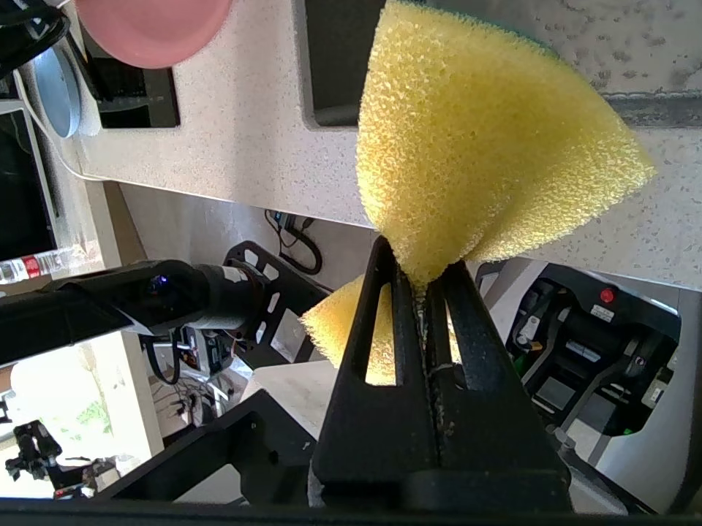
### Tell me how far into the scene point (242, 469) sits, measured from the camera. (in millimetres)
308 millimetres

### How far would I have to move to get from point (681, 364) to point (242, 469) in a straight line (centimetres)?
89.7 centimetres

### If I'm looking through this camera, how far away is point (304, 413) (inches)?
12.4 inches

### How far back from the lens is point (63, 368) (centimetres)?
153.0 centimetres

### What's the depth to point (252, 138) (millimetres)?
591 millimetres

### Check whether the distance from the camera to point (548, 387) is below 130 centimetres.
yes

